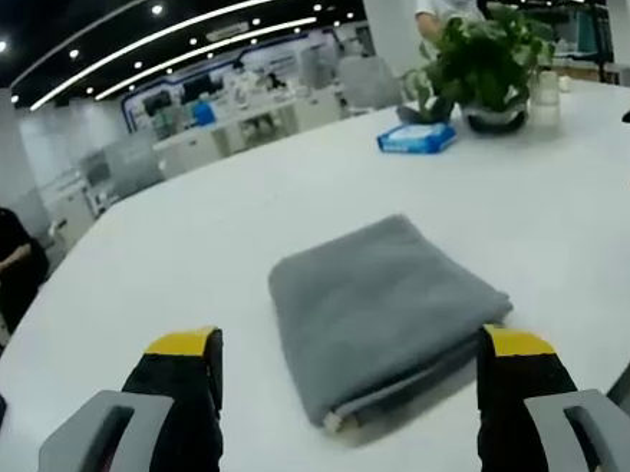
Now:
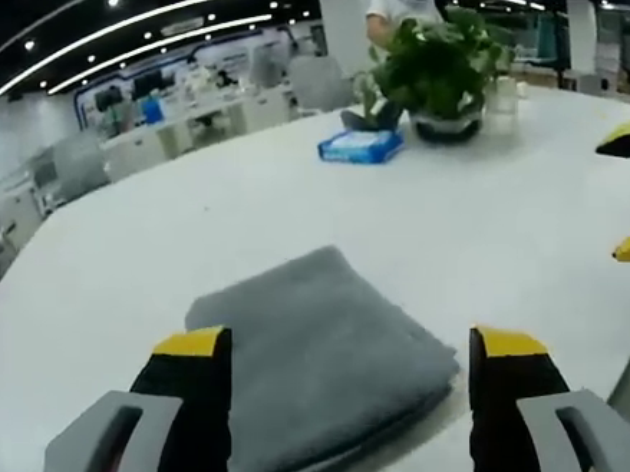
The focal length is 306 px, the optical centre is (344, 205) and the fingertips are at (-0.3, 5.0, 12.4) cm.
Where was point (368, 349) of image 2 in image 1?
[432, 295]
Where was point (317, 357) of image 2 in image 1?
[388, 303]
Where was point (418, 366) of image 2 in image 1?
[476, 308]
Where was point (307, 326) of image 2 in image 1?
[378, 279]
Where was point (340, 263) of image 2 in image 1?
[408, 227]
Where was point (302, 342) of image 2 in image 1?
[374, 292]
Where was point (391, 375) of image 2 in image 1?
[453, 314]
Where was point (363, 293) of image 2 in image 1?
[428, 251]
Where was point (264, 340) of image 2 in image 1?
[339, 293]
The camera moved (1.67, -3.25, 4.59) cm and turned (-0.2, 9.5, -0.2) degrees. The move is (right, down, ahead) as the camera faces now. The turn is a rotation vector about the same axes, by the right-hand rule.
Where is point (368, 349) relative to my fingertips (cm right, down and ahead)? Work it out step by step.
Same point in image 1: (432, 295)
Lens distortion: too large to triangulate
Depth ≈ 21.5 cm
Right of the camera ≈ 1.8 cm
Down from the camera ≈ 11.0 cm
Offset = (right, down, depth) - fingertips = (1.8, 11.0, 21.5) - (-0.3, 5.0, 12.4) = (2.1, 6.0, 9.1) cm
If I closed now, would that point be between the fingertips? no
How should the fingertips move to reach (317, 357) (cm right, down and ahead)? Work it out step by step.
Same point in image 1: (388, 303)
Lens distortion: too large to triangulate
Depth ≈ 21.5 cm
Right of the camera ≈ -2.0 cm
Down from the camera ≈ 11.8 cm
Offset = (right, down, depth) - fingertips = (-2.0, 11.8, 21.5) - (-0.3, 5.0, 12.4) = (-1.7, 6.8, 9.1) cm
If I closed now, would that point be between the fingertips? no
